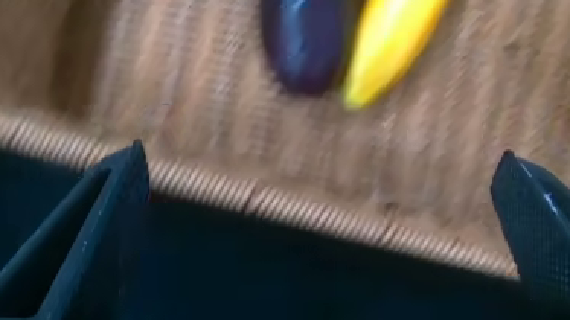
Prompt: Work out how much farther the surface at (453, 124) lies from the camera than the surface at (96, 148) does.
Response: 4.9 centimeters.

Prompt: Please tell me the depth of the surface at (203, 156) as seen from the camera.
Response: 25.5 centimeters.

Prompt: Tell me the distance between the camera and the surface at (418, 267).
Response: 25.6 centimeters.

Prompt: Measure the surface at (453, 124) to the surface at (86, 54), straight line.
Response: 19.1 centimeters.

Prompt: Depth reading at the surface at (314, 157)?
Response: 25.3 centimeters.

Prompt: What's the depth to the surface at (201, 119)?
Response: 25.6 centimeters.

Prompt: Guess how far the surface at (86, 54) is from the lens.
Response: 25.8 centimeters.

